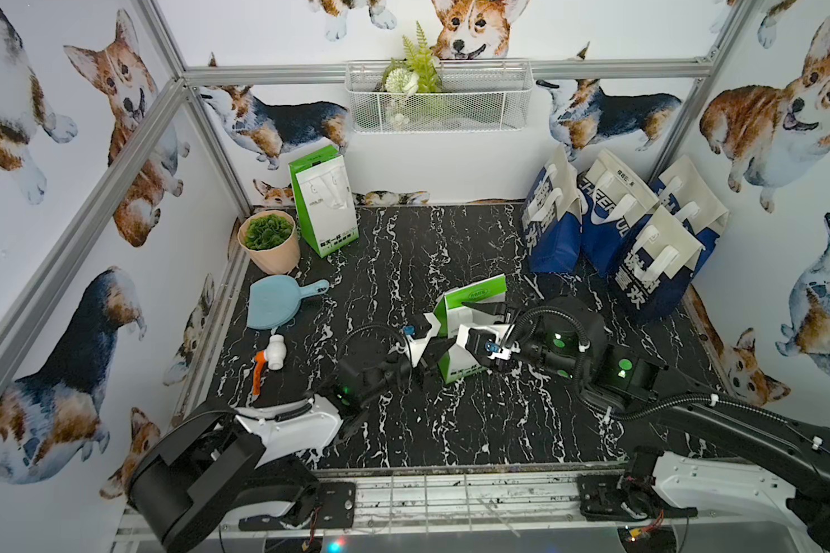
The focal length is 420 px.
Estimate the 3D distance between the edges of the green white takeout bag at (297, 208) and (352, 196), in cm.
13.4
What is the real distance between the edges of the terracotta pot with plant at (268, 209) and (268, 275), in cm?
16.8
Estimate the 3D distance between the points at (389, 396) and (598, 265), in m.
0.61
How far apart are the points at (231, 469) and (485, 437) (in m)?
0.53
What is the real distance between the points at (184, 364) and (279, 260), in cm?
31.1
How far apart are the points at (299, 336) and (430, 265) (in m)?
0.37
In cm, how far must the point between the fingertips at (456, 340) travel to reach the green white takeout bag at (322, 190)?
46.5
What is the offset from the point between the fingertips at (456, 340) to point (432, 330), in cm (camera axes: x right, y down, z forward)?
-4.6, -3.9, -10.2
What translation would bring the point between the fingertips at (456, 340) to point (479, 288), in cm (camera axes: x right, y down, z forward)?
3.7, -10.2, -4.8
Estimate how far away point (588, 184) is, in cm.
104.9
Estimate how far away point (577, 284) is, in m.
1.06
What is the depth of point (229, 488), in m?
0.42
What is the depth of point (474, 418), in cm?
85.6
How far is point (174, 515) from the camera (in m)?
0.41
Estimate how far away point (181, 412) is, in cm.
91.2
